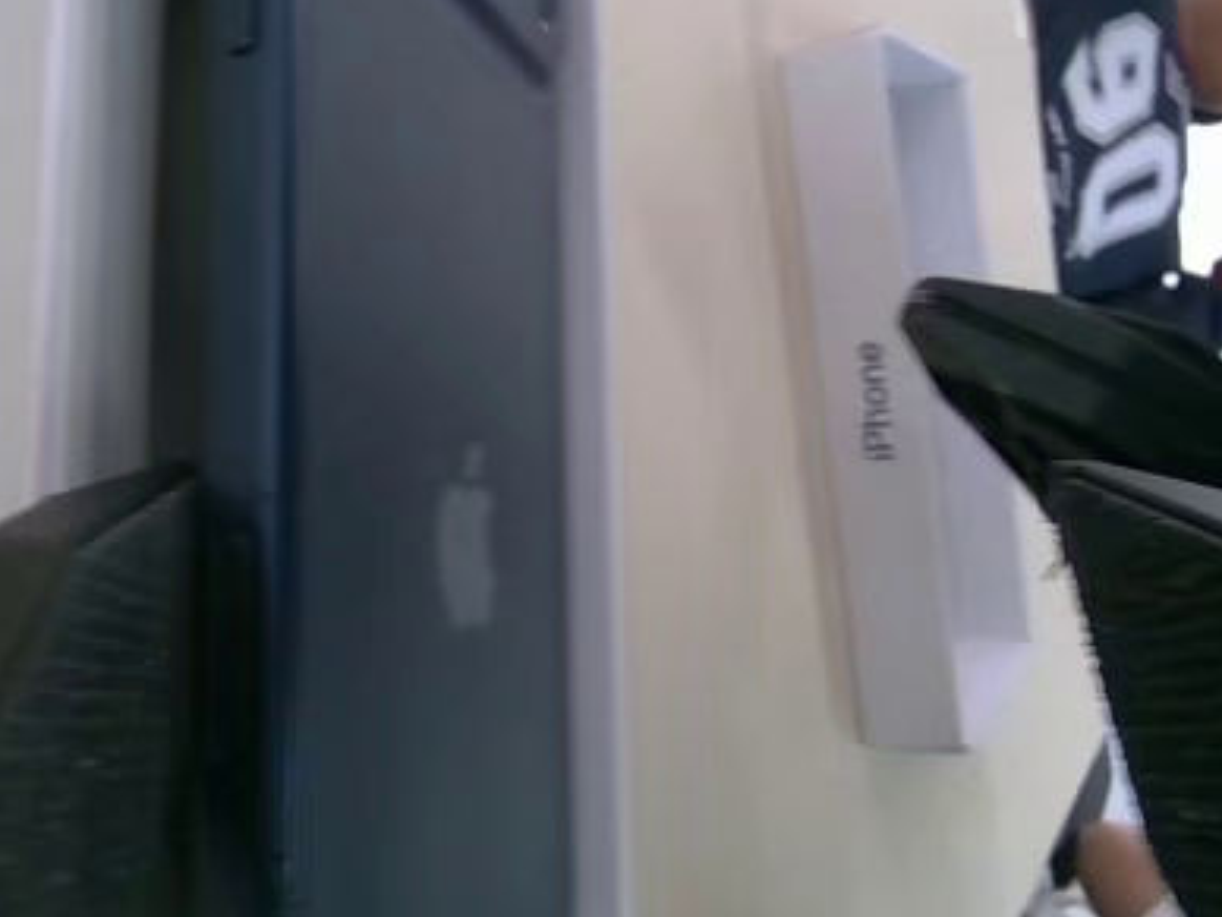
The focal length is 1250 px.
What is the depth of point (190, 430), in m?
0.105
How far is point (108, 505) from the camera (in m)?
0.082
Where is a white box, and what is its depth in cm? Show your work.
Location: (924, 502)
Endpoints: (864, 32), (952, 748)
Span in the image = sqrt((952 - 864)**2 + (748 - 32)**2) = 721 px
Physical span ~ 19.1 cm
Depth = focal length * physical span / span in the image = 1250 * 19.1 / 721 = 33.1 cm
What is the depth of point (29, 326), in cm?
9.9
